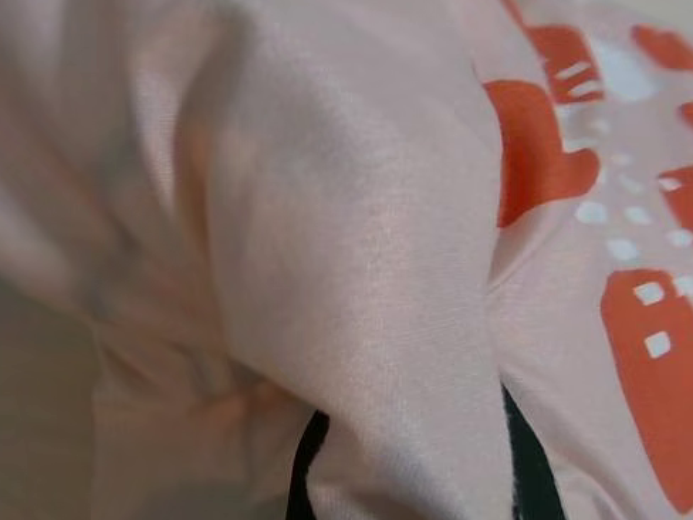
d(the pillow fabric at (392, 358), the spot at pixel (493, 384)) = 13 mm
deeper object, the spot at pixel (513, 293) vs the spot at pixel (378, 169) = the spot at pixel (513, 293)
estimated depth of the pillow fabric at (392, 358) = 62 mm
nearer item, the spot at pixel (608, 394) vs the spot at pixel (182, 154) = the spot at pixel (182, 154)
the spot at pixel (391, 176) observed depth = 67 mm
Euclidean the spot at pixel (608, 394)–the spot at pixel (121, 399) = 106 mm
